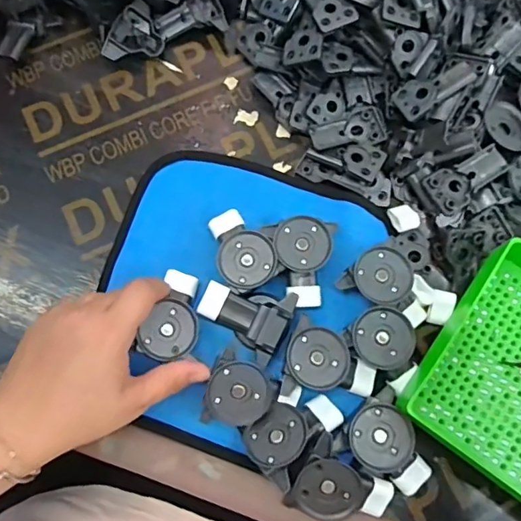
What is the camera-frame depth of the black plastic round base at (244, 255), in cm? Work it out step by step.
Edge pixels: (228, 209), (256, 288)
True size across the line of sight ~ 6.3 cm
Size in the image = sqrt((256 - 228)**2 + (288 - 209)**2) = 84 px
Focal length ~ 500 px
Distance = focal length * true size / size in the image = 500 * 6.3 / 84 = 37.5 cm
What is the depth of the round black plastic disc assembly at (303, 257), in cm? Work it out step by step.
Edge pixels: (299, 216), (299, 308)
True size across the line of sight ~ 6.9 cm
Size in the image = 308 - 216 = 92 px
Distance = focal length * true size / size in the image = 500 * 6.9 / 92 = 37.5 cm
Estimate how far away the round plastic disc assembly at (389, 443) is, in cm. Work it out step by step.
Edge pixels: (355, 415), (424, 485)
True size across the line of sight ~ 6.6 cm
Size in the image = sqrt((424 - 355)**2 + (485 - 415)**2) = 98 px
Distance = focal length * true size / size in the image = 500 * 6.6 / 98 = 33.7 cm
